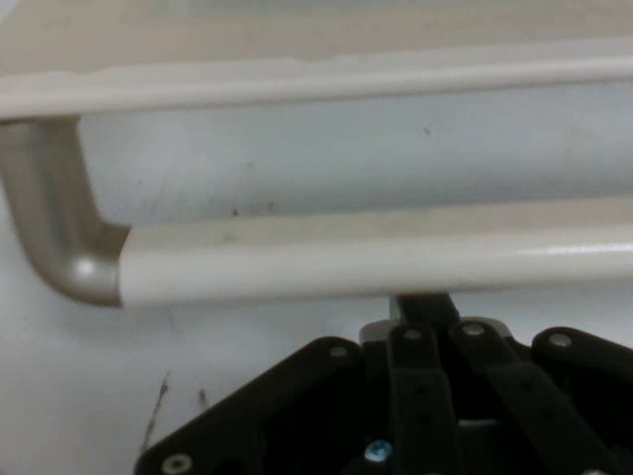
Work out how far point [165, 379] is from the camera's viewpoint.
25.4 cm.

Say the depth of the cream handle bar near [403, 260].
14.5 cm.

In terms of distance to the camera, which is greater: point [236, 331] or point [230, 290]?
Point [236, 331].

is point [238, 186] further away than 60 cm from cam
(Y/N)
N.

point [84, 96] vs point [95, 340], which is further away
Point [95, 340].

Report the depth value at point [225, 366].
25.5 cm.

